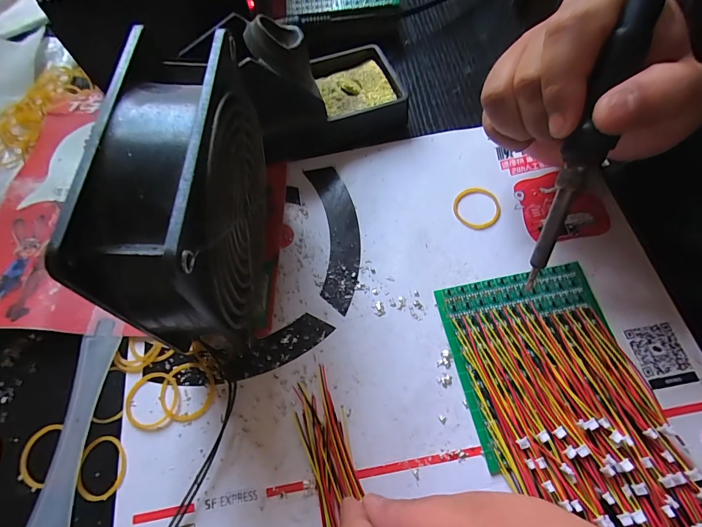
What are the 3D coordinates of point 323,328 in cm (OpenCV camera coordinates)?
(-1.7, 3.9, 22.6)

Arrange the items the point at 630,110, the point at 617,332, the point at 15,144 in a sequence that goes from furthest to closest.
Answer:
1. the point at 15,144
2. the point at 617,332
3. the point at 630,110

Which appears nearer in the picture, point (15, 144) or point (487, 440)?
point (487, 440)

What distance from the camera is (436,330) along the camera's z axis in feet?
0.735

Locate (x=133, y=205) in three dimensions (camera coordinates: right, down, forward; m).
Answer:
(-0.077, -0.020, 0.132)

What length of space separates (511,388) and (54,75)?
42.8 centimetres

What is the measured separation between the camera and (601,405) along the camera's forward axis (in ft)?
0.644

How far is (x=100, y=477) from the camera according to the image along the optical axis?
0.650 feet

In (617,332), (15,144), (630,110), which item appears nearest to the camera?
(630,110)

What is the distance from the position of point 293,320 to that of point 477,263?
0.122m

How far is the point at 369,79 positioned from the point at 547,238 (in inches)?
7.18

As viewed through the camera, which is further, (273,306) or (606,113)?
(273,306)

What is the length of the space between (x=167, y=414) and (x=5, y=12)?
43.2 centimetres

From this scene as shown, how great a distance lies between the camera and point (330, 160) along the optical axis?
0.279 m

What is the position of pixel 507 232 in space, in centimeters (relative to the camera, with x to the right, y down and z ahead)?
(10.4, -2.1, 24.6)

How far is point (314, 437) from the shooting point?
0.199 meters

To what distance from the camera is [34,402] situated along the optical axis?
0.709 feet

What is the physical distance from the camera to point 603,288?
0.748 ft

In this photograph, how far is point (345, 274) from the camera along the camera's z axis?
9.48 inches

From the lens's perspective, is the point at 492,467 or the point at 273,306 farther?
the point at 273,306

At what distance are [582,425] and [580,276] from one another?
0.089m

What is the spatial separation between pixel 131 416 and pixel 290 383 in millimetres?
89

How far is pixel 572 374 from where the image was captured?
20.6cm
